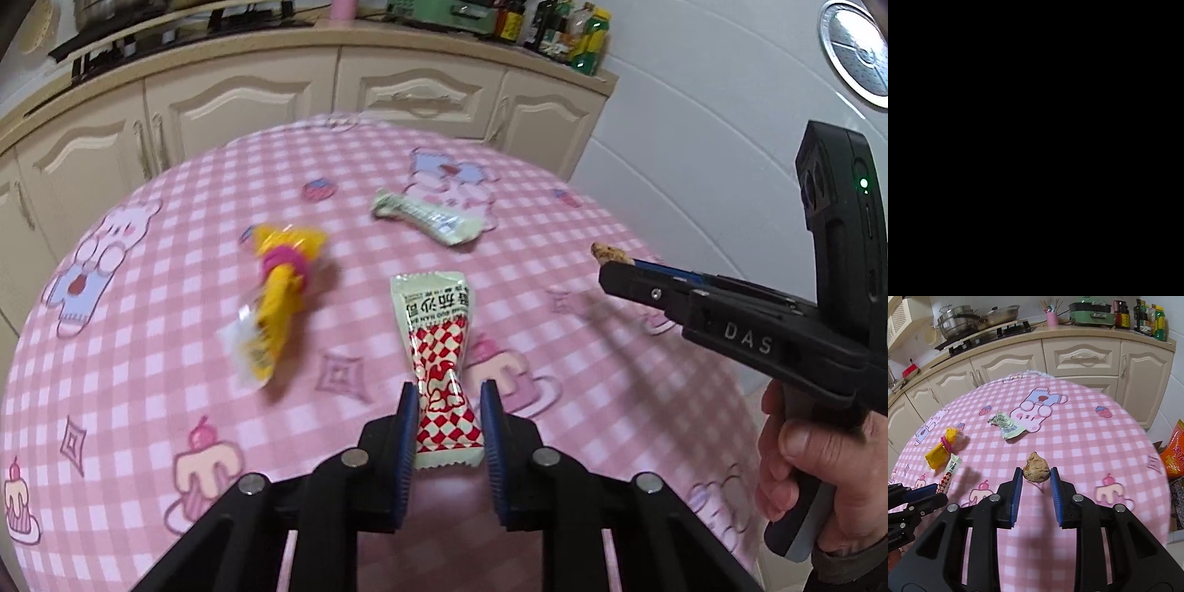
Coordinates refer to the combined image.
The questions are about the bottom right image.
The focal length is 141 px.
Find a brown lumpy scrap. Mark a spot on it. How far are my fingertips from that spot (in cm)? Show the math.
Where the fingertips would meet: pixel (1037, 475), depth ≈ 12.9 cm
Brown lumpy scrap: pixel (1036, 468), depth ≈ 12.1 cm
Forward = object depth - fingertip depth = 12.1 - 12.9 = -0.8 cm
Right of the fingertips ≈ -0.1 cm
Down from the fingertips ≈ -0.8 cm
Straight-line distance = √(forward² + right² + down²) = √((-0.8)² + (-0.1)² + (-0.8)²) = 1.1 cm
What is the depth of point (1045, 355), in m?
0.620
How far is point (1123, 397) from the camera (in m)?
0.741
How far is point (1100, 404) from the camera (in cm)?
23.1
